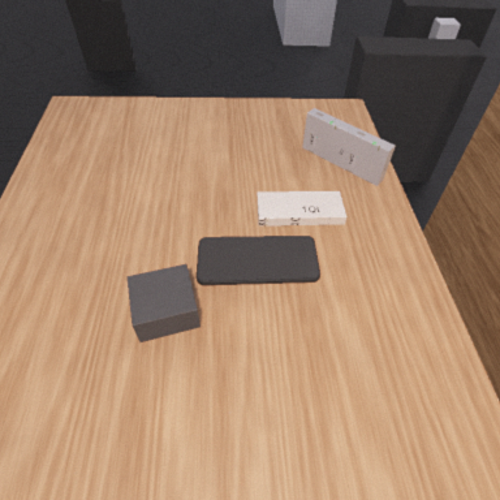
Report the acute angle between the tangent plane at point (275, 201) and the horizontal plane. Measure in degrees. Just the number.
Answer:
0
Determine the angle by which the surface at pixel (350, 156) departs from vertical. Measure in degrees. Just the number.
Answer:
0
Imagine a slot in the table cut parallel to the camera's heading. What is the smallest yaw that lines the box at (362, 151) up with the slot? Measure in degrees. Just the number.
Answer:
50
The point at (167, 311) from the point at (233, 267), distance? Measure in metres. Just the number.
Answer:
0.104
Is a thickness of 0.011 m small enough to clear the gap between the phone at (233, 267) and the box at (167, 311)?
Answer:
no
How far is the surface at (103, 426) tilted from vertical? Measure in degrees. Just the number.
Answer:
90
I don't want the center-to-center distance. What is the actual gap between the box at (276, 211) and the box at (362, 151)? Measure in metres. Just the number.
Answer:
0.064
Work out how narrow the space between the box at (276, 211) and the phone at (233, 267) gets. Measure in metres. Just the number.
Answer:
0.023
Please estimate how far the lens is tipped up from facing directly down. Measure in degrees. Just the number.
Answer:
40
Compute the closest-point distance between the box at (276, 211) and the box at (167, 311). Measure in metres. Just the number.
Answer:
0.122
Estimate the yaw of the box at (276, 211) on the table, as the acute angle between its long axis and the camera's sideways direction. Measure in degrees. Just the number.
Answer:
2
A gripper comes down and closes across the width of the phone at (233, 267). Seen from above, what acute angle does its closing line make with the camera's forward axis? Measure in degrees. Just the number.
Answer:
2
